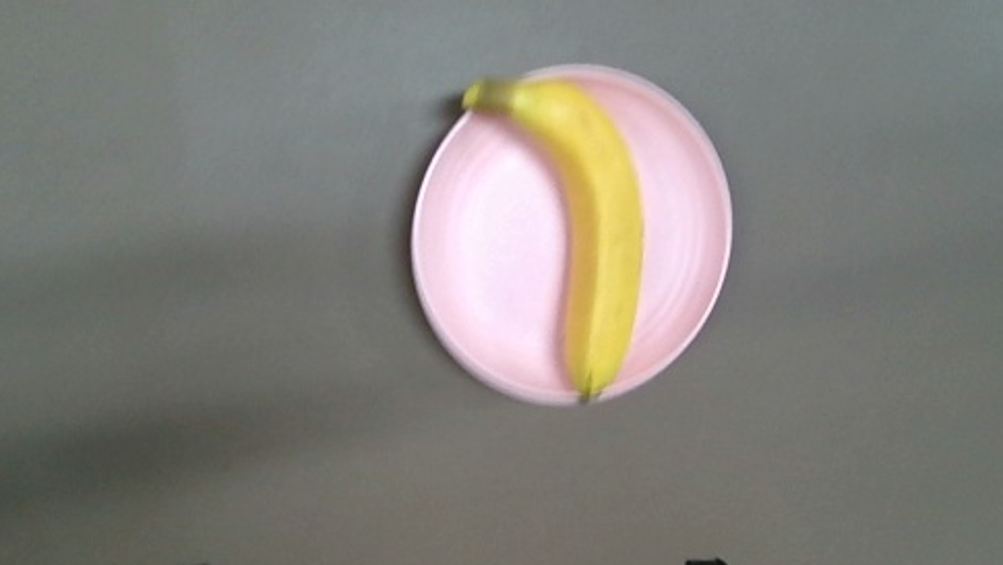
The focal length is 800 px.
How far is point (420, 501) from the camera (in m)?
0.503
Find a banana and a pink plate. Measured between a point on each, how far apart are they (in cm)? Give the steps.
Banana: pixel (573, 131), depth ≈ 44.1 cm
Pink plate: pixel (491, 224), depth ≈ 47.6 cm
Difference in the image plane ≈ 6.7 cm
Depth difference = 47.6 - 44.1 = 3.5 cm
Distance = √(difference in the image plane² + depth difference²) = √(6.7² + 3.5²) = 7.6 cm
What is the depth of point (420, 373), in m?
0.491
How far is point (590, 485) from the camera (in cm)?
52.7
